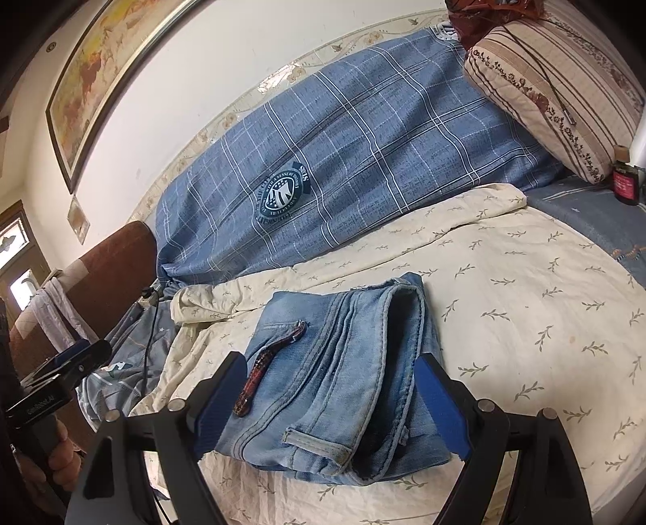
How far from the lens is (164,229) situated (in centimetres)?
65.3

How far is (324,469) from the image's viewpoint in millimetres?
124

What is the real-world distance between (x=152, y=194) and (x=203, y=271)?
0.72 meters

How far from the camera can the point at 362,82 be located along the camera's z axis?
15.94 inches

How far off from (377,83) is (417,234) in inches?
14.18

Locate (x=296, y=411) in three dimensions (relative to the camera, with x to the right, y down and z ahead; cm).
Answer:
(-2.5, 10.2, 18.1)

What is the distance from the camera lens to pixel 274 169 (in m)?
0.53

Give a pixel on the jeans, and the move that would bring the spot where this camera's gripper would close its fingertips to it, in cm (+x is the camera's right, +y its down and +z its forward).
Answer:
(343, 364), offset (1.2, 2.8, 6.7)

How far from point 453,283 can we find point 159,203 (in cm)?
91.4

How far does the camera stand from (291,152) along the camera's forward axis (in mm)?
508

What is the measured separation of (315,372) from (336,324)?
48mm

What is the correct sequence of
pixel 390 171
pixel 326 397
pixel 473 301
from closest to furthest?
pixel 326 397
pixel 473 301
pixel 390 171

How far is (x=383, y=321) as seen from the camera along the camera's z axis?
0.18 m

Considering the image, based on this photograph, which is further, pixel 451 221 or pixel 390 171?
pixel 390 171

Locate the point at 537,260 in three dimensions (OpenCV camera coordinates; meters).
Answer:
(0.231, -0.026, 0.199)

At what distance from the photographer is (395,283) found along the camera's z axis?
8.53 inches

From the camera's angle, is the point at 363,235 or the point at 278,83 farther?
the point at 278,83

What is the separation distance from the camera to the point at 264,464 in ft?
0.48
